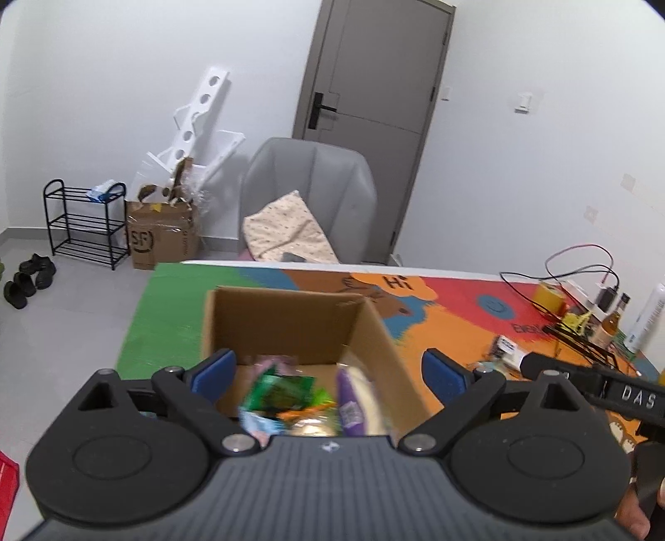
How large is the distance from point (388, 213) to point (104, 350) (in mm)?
1936

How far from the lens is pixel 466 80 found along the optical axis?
1.423 metres

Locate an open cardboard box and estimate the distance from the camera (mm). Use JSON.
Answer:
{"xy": [291, 321], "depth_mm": 307}

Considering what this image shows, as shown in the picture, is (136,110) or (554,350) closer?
(554,350)

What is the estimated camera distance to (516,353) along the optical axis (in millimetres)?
406

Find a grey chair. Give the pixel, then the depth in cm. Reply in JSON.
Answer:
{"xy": [311, 195], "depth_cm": 109.5}

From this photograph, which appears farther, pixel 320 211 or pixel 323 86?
pixel 323 86

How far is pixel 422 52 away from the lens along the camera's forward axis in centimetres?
156.8

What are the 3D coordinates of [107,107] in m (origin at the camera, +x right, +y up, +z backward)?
(-1.372, 1.054, -1.329)

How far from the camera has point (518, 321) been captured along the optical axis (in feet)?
1.786

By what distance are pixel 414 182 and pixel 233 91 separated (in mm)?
1336

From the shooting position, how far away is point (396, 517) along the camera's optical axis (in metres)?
0.039

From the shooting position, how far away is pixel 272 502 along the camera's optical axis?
0.140 ft

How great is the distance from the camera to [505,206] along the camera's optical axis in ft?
4.022

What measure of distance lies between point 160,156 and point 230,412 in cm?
170.6

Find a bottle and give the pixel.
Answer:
(613,321)

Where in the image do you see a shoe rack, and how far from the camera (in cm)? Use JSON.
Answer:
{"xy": [87, 225], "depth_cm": 163.7}

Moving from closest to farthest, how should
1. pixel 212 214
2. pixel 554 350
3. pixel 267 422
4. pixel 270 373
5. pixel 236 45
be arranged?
1. pixel 267 422
2. pixel 270 373
3. pixel 554 350
4. pixel 236 45
5. pixel 212 214

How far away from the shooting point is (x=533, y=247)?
3.505 ft

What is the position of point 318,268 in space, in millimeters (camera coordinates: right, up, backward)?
(-21, 19, -565)

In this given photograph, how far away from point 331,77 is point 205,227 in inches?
48.53
